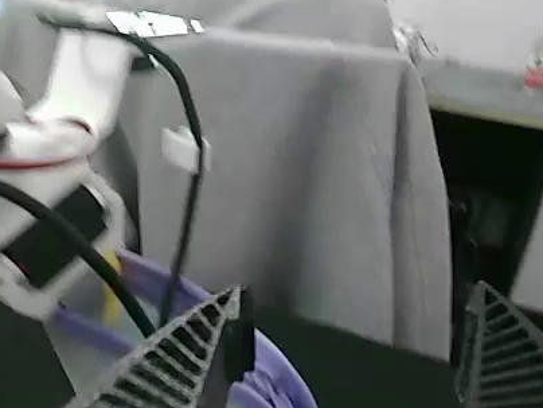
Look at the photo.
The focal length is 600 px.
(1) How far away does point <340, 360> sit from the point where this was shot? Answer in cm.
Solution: 48.0 cm
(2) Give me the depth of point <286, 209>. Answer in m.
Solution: 0.640 m
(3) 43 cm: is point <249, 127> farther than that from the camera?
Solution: yes
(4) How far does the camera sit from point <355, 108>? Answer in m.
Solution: 0.592 m
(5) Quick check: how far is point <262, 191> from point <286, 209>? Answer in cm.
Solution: 3.2 cm
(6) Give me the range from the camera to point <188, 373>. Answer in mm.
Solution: 104 mm
